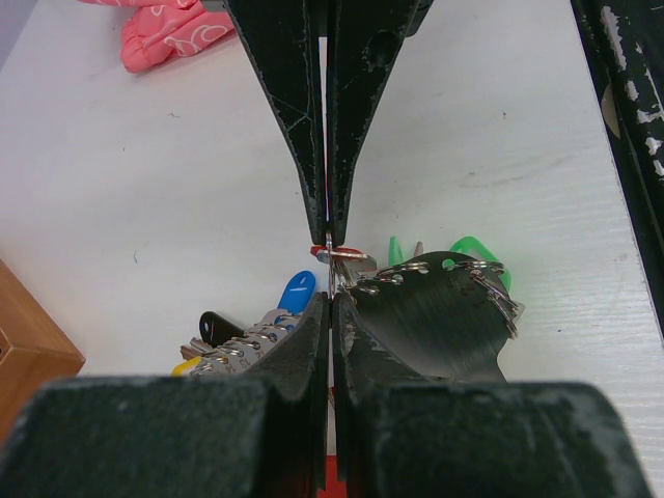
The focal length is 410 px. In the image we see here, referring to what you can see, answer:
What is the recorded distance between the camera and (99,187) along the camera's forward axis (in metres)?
0.355

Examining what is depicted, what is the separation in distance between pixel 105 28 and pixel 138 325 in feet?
1.385

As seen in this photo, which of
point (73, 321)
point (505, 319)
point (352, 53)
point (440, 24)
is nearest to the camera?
point (352, 53)

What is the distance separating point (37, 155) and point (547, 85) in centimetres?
48.3

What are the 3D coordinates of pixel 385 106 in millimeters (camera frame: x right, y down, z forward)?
(30, -91, 259)

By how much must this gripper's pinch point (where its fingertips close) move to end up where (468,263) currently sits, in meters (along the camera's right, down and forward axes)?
(0.046, -0.014, -0.015)

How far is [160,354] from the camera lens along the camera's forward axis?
251mm

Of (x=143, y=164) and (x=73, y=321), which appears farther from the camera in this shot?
(x=143, y=164)

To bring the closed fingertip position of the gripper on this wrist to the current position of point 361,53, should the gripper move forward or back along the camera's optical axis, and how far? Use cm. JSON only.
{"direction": "back", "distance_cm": 5.1}

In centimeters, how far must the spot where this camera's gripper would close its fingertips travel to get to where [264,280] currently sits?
10.1

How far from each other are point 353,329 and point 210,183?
227mm

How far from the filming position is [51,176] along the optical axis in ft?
1.301

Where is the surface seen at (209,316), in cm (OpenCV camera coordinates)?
(-7.5, 4.0, 23.3)

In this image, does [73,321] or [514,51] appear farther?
[73,321]

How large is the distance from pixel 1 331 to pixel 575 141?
343 mm

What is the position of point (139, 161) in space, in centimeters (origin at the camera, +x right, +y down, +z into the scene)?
(-17.1, -7.4, 34.5)

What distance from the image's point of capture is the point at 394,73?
26.7 cm

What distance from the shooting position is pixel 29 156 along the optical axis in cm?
43.5

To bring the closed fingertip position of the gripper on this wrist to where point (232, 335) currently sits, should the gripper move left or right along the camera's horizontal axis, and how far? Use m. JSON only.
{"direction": "left", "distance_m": 0.055}

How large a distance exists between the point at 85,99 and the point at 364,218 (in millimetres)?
385

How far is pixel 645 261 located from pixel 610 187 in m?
0.038

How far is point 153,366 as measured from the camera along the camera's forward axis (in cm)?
24.9

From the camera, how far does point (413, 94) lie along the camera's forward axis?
253mm

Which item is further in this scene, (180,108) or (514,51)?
(180,108)

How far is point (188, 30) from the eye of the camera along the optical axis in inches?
13.80

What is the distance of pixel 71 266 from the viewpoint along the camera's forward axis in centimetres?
32.6

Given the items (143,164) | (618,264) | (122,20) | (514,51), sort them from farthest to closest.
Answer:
(122,20) > (143,164) > (514,51) > (618,264)
